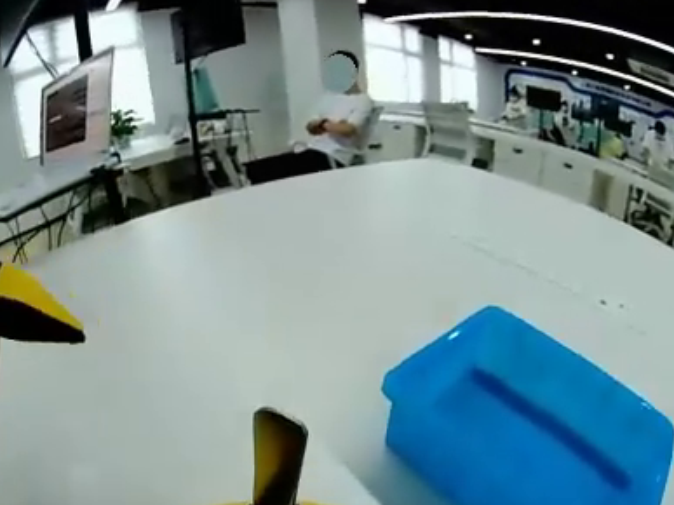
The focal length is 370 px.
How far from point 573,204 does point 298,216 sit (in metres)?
0.685

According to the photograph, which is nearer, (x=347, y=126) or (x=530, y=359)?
(x=530, y=359)

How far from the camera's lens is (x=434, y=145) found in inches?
107.37

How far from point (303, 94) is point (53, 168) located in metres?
3.294

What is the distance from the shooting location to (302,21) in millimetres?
3272

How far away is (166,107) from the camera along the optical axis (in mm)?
3569

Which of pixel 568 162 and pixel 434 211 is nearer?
pixel 434 211

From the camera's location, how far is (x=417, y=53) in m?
4.834

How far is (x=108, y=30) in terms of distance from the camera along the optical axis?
9.616 feet

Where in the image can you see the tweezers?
[277,472]

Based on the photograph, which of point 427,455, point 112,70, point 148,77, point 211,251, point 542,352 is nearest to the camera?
point 427,455

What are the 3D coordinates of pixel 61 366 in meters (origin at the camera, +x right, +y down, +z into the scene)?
(-0.240, 0.092, 0.246)

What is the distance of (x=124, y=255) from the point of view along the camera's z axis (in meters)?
0.458

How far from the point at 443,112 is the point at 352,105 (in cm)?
87.3

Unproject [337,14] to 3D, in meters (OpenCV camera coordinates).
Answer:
(0.125, -2.507, 3.289)

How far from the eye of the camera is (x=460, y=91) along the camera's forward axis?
537.0 centimetres

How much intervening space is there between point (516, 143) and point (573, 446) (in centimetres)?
252.9

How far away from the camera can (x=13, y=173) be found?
265.4 centimetres
